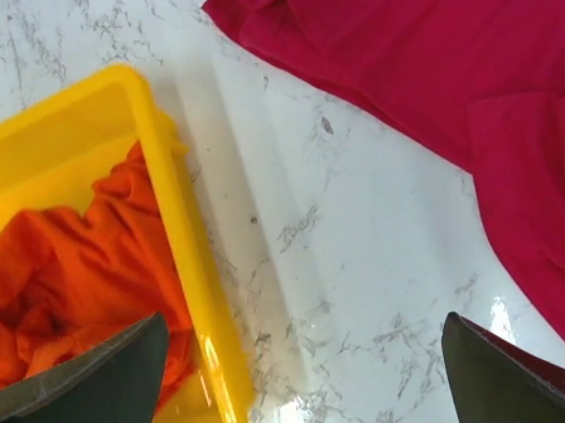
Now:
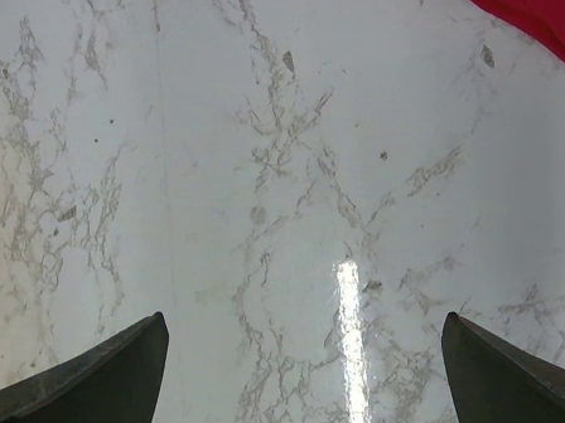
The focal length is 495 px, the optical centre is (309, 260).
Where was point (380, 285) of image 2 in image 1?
[269, 336]
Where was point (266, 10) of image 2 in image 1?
hidden
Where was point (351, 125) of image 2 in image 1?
[221, 196]
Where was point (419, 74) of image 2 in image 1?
[273, 146]
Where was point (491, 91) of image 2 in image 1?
[334, 154]
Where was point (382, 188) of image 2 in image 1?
[257, 248]
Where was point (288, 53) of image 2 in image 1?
hidden
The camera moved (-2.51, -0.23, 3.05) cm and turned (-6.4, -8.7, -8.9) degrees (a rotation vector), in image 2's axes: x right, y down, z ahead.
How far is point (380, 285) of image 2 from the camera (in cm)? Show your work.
Match in image 1: (269, 336)
Lens distortion: small
Corrected for the turn = (269, 336) rotated by (6.4, 8.7, 8.9) degrees = (337, 279)
Disparity in x = 337 - 380 = -43 px
Pixels from centre = 337 - 309 = 28 px
Depth = (focal length * move right - pixels from centre * move ahead) / disparity = (495 * (-2.51) - 28 * 3.05) / (-43) = (-1242.45 - 85.4) / (-43) = -1327.85 / (-43) = 30.9 cm
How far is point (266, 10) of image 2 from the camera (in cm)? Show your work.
Match in image 1: hidden, so can't triangulate
Estimated depth: about 33.7 cm
